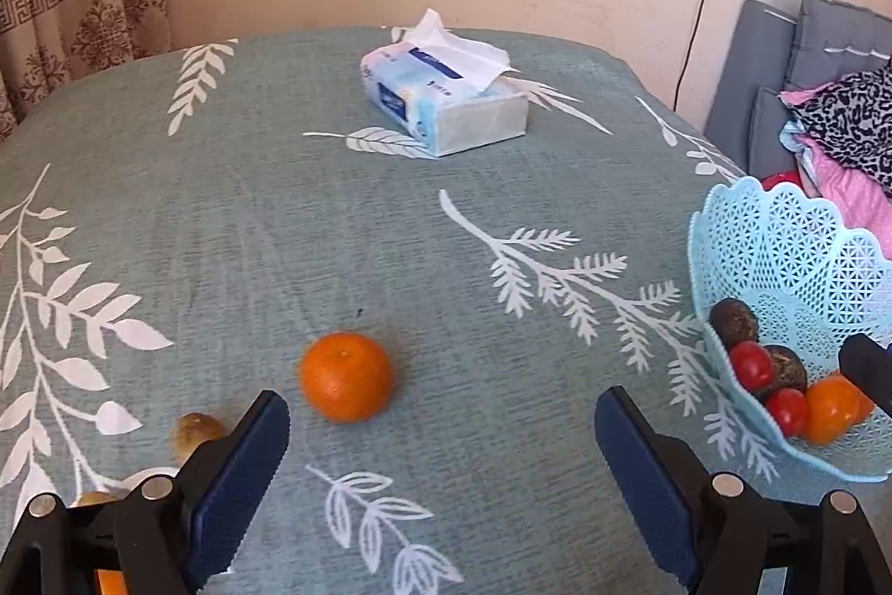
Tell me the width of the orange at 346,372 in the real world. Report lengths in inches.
1.5in
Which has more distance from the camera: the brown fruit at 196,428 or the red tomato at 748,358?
the red tomato
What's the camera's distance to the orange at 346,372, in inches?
6.9in
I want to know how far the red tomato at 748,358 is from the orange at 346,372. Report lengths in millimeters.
195mm
